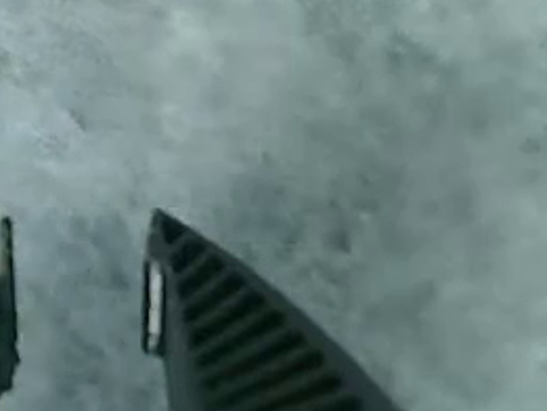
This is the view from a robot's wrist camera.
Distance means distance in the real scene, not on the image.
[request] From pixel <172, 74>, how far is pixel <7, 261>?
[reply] Pixel <172, 74> and pixel <7, 261> sit about 0.050m from each other.
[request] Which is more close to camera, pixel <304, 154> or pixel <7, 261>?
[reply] Of pixel <7, 261> and pixel <304, 154>, the one nearer the lens is pixel <7, 261>.
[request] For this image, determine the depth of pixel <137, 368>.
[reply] The distance between the lens and pixel <137, 368> is 0.154m.
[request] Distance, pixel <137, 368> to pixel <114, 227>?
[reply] The estimated distance from pixel <114, 227> to pixel <137, 368> is 0.023m.
